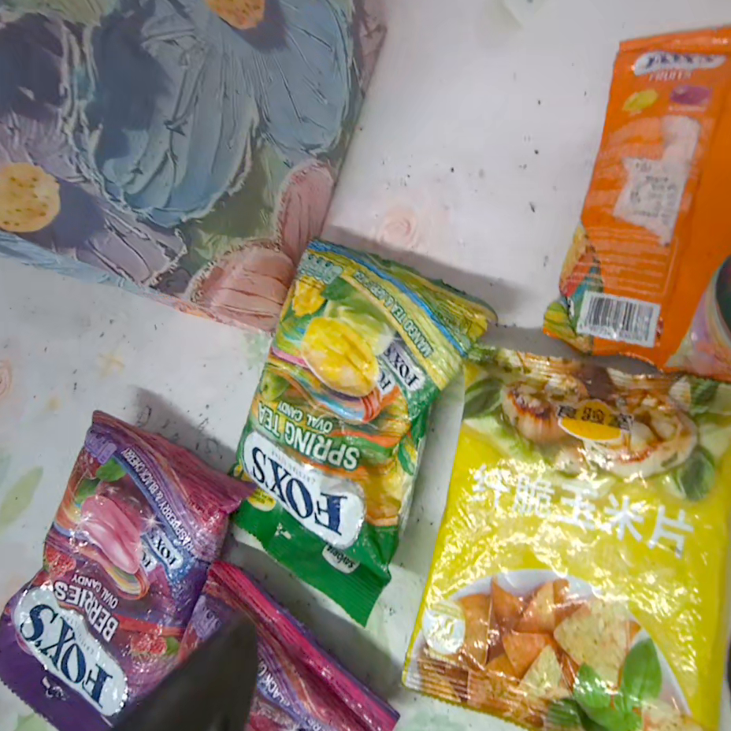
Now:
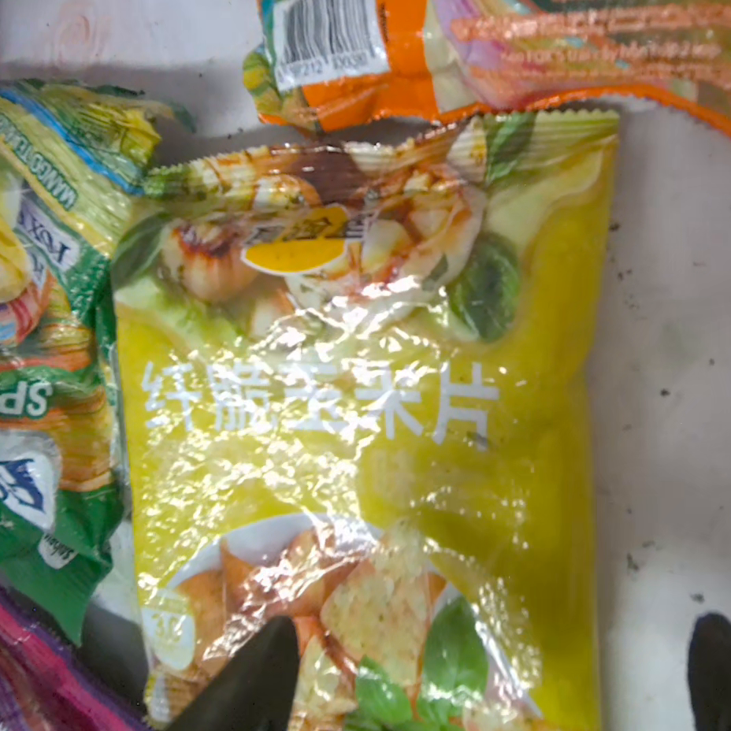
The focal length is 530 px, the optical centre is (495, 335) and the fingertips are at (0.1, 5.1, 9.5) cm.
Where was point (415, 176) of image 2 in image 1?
[648, 398]
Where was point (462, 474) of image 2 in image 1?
[662, 568]
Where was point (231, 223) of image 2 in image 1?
[543, 398]
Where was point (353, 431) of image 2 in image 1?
[595, 530]
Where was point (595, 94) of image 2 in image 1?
out of view
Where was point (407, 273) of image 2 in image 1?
[655, 456]
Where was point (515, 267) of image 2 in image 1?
[713, 467]
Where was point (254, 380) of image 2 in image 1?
[545, 488]
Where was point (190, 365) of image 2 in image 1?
[508, 471]
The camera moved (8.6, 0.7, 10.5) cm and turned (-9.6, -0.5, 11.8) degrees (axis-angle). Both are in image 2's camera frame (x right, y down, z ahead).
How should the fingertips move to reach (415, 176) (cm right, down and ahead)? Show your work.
Match in image 1: (648, 398)
Lens distortion: small
Without the rotation = (648, 398) rotated by (9.6, 0.5, -11.8) degrees = (653, 276)
Disparity in x = 653 - 415 = 238 px
Pixels from centre = 653 - 495 = 158 px
Depth = (focal length × move right - pixels from centre × move ahead) / disparity = (530 × 8.6 - 158 × 10.5) / 238 = (4558 - 1659) / 238 = 2899 / 238 = 12.2 cm
Right of the camera ≈ -1.8 cm
Down from the camera ≈ -3.4 cm
Offset = (right, down, depth) - fingertips = (-1.8, -3.4, 12.2) - (0.1, 5.1, 9.5) = (-1.9, -8.5, 2.7) cm
Between the fingers? no
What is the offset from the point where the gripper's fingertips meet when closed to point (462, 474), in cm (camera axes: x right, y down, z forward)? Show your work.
Match in image 1: (662, 568)
Lens distortion: small
Without the rotation = (662, 568) rotated by (9.6, 0.5, -11.8) degrees = (692, 433)
Disparity in x = 692 - 462 = 230 px
Pixels from centre = 692 - 495 = 197 px
Depth = (focal length × move right - pixels from centre × move ahead) / disparity = (530 × 8.6 - 197 × 10.5) / 230 = (4558 - 2068.5) / 230 = 2489.5 / 230 = 10.8 cm
Right of the camera ≈ -0.7 cm
Down from the camera ≈ 2.6 cm
Offset = (right, down, depth) - fingertips = (-0.7, 2.6, 10.8) - (0.1, 5.1, 9.5) = (-0.8, -2.5, 1.3) cm
Between the fingers? no
